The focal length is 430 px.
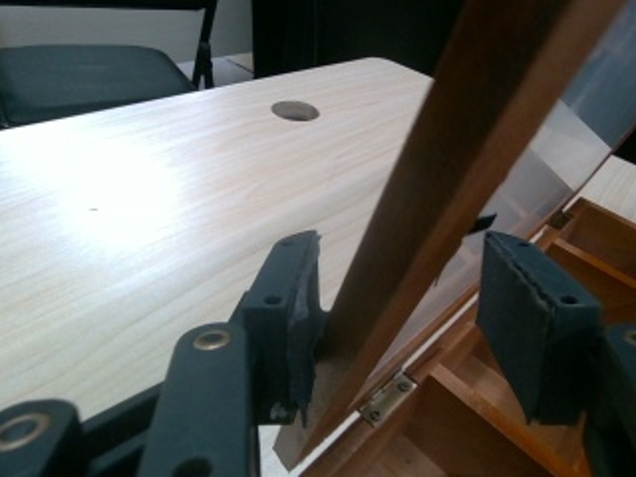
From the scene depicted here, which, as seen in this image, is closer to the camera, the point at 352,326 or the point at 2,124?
the point at 352,326

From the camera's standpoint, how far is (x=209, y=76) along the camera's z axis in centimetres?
106.7

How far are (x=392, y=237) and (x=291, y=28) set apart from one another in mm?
1522

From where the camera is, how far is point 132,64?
3.580 ft

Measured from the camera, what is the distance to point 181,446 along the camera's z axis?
5.2cm

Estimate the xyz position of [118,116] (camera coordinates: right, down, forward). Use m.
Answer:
(-0.176, -0.109, 0.399)

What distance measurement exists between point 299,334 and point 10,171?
1.056ft

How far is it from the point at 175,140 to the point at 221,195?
9.1 cm

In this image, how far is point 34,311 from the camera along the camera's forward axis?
0.230 meters

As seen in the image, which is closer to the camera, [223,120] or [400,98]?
[223,120]

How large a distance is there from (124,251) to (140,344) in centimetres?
7.2

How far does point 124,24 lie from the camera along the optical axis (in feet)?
4.964

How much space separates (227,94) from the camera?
1.521 feet

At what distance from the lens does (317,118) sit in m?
0.445

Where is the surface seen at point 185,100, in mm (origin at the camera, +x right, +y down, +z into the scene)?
(-130, -138, 442)

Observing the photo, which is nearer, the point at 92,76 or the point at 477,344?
the point at 477,344

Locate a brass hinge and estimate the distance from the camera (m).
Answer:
(386, 396), 0.157 m

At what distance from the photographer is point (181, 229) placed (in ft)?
0.954
